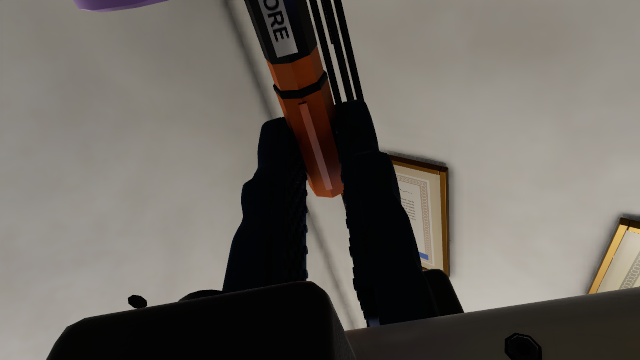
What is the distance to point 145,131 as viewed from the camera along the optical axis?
2.497 ft

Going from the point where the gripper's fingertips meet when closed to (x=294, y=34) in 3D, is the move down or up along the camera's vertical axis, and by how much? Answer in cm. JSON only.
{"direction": "up", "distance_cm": 2.3}

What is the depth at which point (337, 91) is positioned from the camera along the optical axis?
452 mm

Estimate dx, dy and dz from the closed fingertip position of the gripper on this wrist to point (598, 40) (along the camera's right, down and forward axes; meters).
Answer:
(0.382, -0.171, 0.341)

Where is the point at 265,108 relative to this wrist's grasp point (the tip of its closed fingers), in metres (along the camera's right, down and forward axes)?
(-0.149, -0.189, 0.883)

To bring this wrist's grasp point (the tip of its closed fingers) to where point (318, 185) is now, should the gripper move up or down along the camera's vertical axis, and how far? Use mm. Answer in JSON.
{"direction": "down", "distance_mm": 18}

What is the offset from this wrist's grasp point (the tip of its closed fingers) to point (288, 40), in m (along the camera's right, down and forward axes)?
(-0.001, -0.022, -0.040)

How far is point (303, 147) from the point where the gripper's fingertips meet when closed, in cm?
1.6

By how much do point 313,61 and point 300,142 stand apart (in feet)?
0.09

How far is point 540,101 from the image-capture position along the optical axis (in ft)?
1.88

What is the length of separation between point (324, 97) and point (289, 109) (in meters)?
0.01

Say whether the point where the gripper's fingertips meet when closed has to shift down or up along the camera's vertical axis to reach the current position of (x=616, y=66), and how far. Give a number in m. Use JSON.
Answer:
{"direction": "up", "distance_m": 0.139}

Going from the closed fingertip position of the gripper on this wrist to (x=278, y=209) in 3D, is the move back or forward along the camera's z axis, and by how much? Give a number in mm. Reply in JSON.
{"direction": "back", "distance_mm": 43}

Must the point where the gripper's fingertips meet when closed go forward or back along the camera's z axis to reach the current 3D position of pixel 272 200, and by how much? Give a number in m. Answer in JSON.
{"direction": "back", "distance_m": 0.040}

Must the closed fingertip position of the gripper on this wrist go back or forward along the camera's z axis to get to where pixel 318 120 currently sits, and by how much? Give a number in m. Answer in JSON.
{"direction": "back", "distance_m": 0.022}

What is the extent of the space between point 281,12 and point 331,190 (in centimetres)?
6.4

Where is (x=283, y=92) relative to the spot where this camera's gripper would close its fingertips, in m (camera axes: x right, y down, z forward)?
(-0.004, -0.010, -0.028)

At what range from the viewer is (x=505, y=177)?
2.325ft

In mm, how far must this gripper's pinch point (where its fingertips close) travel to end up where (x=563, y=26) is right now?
530

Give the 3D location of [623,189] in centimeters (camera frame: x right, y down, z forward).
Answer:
(50.3, 1.6, 58.8)
